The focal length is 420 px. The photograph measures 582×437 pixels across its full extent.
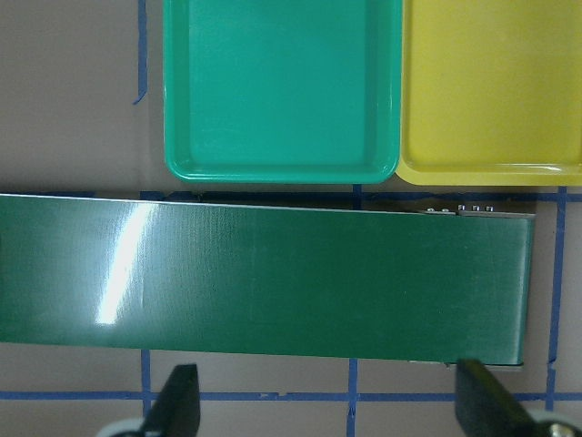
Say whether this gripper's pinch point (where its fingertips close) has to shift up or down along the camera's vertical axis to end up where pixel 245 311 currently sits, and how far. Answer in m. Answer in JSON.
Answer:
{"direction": "down", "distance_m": 0.035}

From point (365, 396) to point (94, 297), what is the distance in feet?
1.06

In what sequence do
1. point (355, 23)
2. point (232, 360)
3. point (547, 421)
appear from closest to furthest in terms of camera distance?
point (547, 421), point (355, 23), point (232, 360)

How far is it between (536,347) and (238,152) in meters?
0.41

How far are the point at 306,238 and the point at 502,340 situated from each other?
22.3 centimetres

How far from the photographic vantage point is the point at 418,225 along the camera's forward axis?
415 millimetres

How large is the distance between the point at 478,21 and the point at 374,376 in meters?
0.42

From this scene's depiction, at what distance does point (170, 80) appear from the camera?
0.45m

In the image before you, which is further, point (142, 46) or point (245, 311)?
point (142, 46)

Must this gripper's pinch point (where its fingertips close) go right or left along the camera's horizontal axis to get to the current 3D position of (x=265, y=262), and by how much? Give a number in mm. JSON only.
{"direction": "left", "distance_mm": 39}

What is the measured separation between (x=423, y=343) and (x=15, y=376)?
471 millimetres

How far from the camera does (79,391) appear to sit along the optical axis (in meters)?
0.50

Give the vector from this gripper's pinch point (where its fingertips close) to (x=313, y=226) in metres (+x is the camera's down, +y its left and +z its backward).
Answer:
(-0.050, -0.008, -0.256)

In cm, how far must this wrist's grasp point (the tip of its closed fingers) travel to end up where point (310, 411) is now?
38.3

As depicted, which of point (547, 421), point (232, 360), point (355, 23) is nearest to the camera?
point (547, 421)

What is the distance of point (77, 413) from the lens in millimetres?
503

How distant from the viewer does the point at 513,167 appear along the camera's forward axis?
0.48 m

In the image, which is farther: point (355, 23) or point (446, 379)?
point (446, 379)

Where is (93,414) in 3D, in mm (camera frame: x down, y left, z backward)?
(234, 238, -503)

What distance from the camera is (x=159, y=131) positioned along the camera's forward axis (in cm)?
47.7

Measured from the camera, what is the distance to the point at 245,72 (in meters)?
0.47

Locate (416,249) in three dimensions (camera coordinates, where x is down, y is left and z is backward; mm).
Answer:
(31, -122, -417)

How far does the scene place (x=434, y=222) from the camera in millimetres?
415

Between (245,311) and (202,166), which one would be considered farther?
(202,166)

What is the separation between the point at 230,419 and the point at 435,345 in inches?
10.07

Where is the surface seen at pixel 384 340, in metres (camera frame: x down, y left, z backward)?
(0.121, -0.091, -0.423)

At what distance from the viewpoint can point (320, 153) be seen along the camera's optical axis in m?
0.47
